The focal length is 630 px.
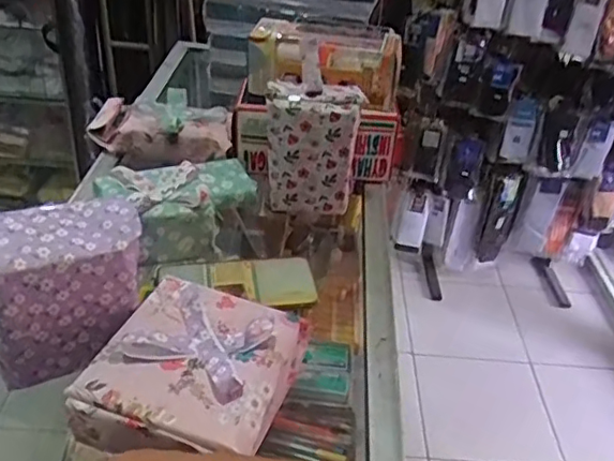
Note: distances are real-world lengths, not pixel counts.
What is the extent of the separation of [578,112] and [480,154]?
322mm

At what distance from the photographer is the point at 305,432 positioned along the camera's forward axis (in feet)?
2.44

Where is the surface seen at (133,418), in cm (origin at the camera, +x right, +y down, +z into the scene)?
(-12.2, 13.2, 44.2)

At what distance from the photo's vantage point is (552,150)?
201.3cm

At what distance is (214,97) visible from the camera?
3.393ft

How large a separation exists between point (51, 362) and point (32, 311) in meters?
0.06

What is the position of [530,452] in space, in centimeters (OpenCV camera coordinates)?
(73.8, 73.2, 203.9)

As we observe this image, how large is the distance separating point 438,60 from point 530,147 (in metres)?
0.43

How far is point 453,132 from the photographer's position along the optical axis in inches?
80.29

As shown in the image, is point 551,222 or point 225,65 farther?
point 551,222

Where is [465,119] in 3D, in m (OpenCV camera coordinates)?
(0.511, -0.357, 2.001)

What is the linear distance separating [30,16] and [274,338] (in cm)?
180.1

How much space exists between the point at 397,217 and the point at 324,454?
5.117 feet

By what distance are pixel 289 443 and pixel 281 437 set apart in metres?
0.01

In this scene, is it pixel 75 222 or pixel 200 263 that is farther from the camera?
pixel 200 263

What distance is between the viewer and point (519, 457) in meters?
2.06

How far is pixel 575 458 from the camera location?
2.02 meters

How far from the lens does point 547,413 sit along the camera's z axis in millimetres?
2010

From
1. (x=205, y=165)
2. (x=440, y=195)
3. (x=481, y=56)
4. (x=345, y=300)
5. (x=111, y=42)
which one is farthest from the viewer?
(x=440, y=195)

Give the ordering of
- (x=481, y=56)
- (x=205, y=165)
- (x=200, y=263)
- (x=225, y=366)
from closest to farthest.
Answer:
(x=225, y=366)
(x=200, y=263)
(x=205, y=165)
(x=481, y=56)

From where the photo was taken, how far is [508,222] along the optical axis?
2.17 meters

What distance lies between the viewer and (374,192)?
83.2 cm

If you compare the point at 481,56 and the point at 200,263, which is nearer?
the point at 200,263
